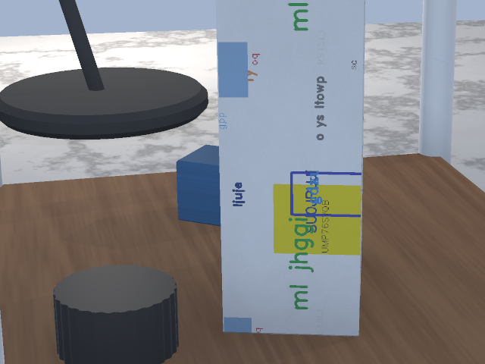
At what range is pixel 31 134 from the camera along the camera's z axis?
87.9 cm

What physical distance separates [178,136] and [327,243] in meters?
0.372

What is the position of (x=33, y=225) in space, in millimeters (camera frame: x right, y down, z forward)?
(-114, 24, 666)

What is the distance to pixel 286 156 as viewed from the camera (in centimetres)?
50.3

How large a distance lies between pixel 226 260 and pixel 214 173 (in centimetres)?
13.6

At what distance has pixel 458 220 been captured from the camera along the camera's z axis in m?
0.664

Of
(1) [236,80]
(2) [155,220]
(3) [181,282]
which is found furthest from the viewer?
(2) [155,220]

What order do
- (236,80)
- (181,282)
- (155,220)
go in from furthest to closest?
(155,220) > (181,282) > (236,80)

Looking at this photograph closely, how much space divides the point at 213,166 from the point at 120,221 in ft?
0.206

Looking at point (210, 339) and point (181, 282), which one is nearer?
point (210, 339)

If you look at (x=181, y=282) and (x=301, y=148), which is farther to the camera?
(x=181, y=282)

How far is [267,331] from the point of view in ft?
1.736

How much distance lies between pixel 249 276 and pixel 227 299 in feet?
0.048

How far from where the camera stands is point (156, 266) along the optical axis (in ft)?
1.991

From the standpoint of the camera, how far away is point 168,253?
2.045 ft

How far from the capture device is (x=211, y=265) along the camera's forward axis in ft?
1.993

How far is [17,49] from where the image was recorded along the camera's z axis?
116.8 cm

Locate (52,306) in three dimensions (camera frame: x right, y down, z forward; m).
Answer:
(-0.088, 0.058, 0.562)

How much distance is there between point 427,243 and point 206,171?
12.3 centimetres

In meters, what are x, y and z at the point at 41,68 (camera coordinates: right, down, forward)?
(-0.180, -0.101, 1.088)

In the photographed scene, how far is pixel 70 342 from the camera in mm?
500

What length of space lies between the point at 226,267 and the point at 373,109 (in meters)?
0.435
